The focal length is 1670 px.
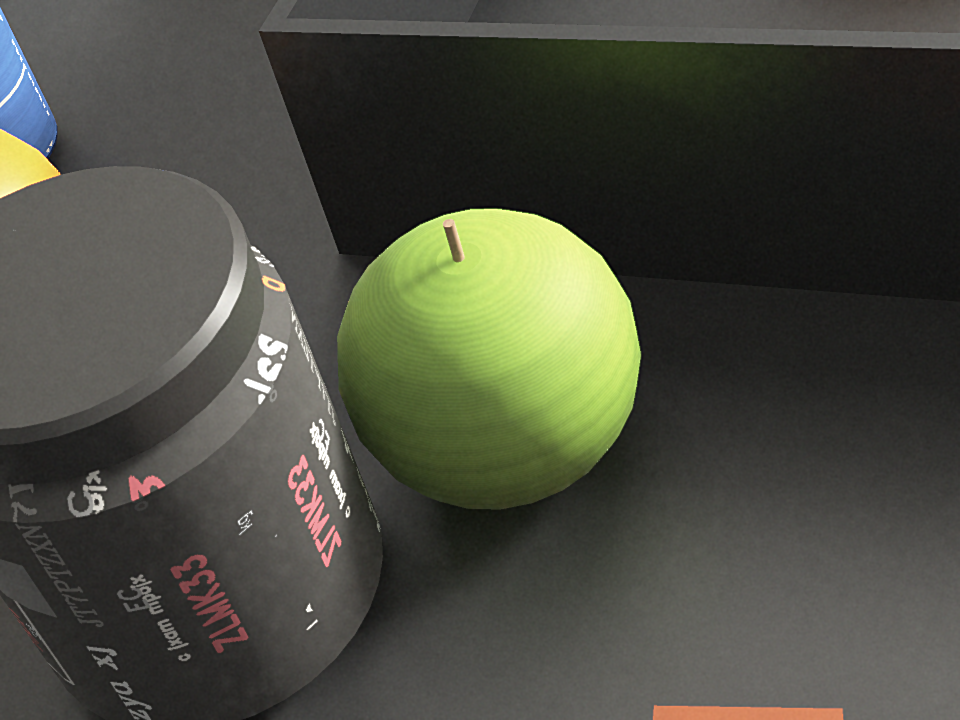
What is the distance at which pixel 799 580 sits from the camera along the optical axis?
1.165ft

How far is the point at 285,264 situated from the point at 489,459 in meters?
0.133

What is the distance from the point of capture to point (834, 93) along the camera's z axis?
0.365 metres

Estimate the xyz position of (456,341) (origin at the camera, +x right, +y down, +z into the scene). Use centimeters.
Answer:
(-0.5, -0.4, 34.3)

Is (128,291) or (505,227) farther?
(505,227)

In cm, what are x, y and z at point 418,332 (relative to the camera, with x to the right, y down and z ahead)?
(-1.3, -0.6, 34.6)

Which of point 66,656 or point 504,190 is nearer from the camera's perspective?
point 66,656

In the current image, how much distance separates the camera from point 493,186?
419 mm

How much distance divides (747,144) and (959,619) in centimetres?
11.7

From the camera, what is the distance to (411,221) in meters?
0.439

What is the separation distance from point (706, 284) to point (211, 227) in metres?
0.150

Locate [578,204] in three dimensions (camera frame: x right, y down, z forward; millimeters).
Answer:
(24, -39, 415)

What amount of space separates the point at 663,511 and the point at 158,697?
11.7 centimetres

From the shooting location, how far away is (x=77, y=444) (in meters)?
0.292

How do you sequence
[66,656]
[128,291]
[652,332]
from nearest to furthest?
1. [128,291]
2. [66,656]
3. [652,332]

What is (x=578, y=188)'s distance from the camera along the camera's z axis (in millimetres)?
411

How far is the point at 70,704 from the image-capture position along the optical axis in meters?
0.372

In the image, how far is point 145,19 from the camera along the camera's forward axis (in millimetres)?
559

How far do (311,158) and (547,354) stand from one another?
0.386ft

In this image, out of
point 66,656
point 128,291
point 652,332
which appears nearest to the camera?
point 128,291

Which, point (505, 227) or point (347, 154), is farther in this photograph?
point (347, 154)

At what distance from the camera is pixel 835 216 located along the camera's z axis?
392 millimetres

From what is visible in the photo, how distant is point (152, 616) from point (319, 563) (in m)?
0.037
